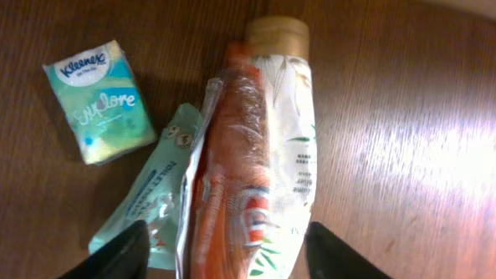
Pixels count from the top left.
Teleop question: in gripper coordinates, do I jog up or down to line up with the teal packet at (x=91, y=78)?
Move up.
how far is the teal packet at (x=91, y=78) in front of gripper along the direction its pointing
119mm or so.
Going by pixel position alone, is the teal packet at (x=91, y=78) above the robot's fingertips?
Yes.
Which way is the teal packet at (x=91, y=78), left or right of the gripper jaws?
Going by the photo, left.
